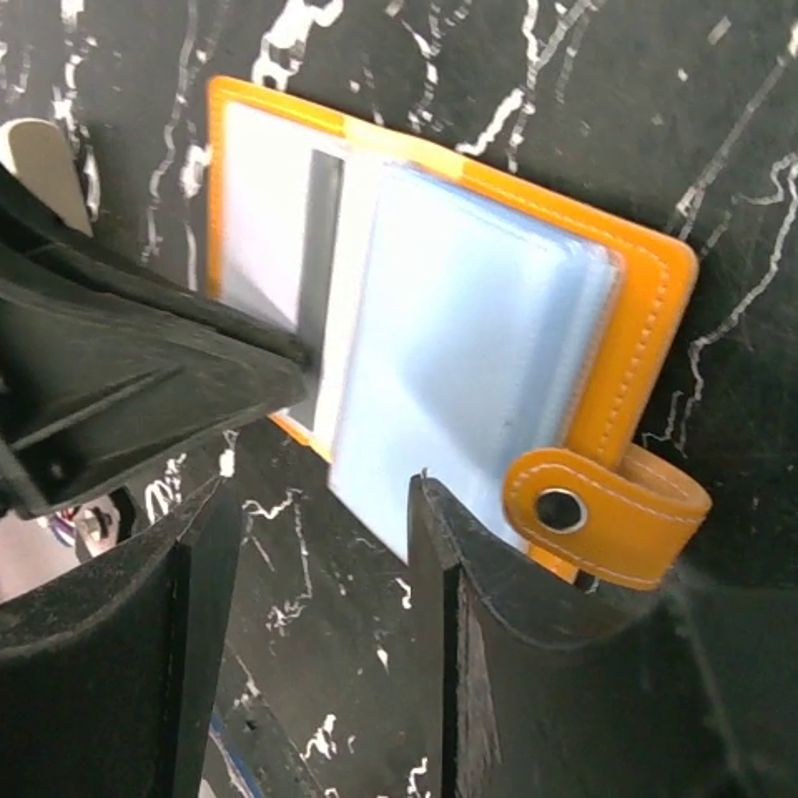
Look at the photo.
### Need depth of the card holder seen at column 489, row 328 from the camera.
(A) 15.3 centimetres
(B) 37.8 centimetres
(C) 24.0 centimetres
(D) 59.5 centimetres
A

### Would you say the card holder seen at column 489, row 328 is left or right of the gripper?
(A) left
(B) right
B

